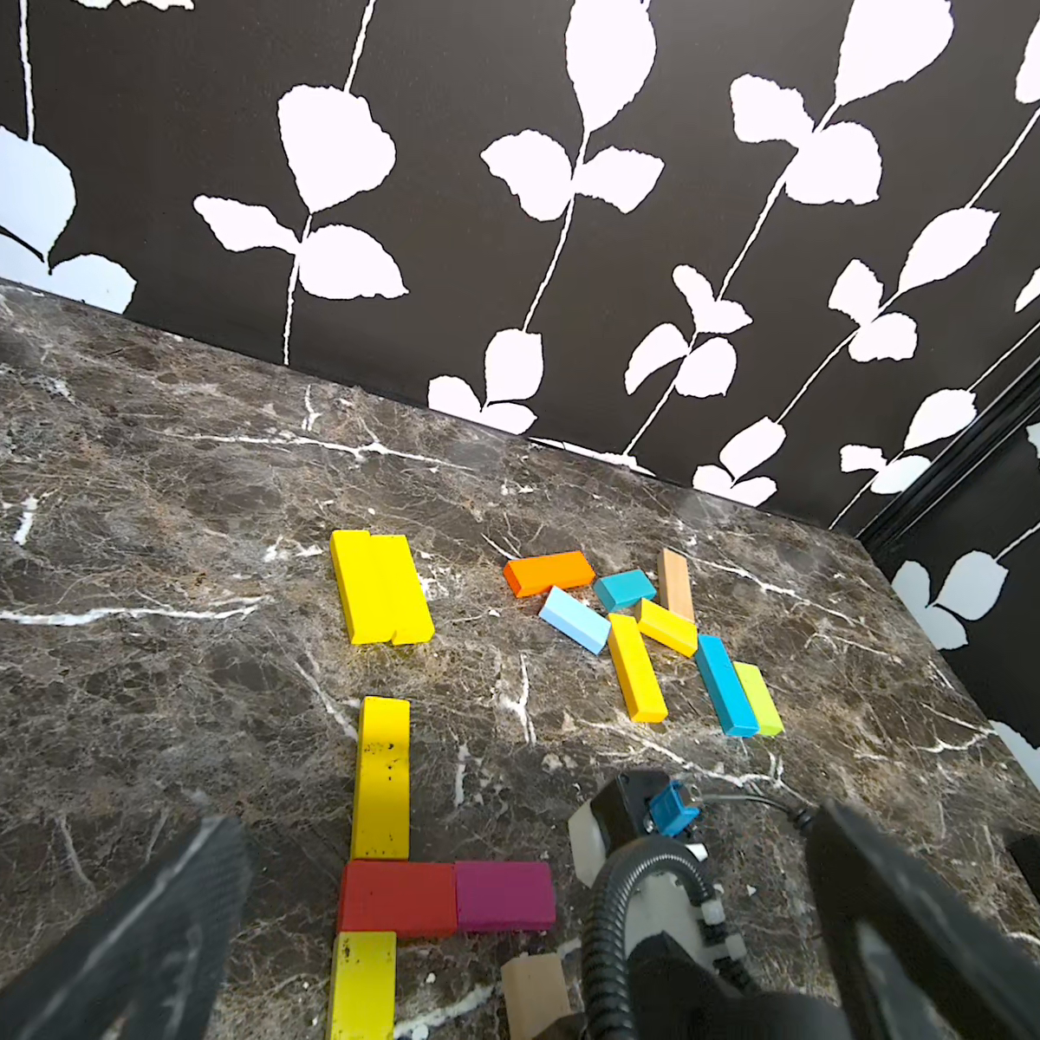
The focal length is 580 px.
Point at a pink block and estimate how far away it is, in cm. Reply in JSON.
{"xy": [506, 893], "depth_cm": 32.7}
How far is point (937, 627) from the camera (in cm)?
84.4
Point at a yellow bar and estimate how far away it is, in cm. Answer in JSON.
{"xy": [385, 717], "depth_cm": 36.9}
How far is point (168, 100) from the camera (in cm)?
48.2
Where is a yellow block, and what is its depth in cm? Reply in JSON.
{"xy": [645, 702], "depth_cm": 47.2}
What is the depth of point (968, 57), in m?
0.55
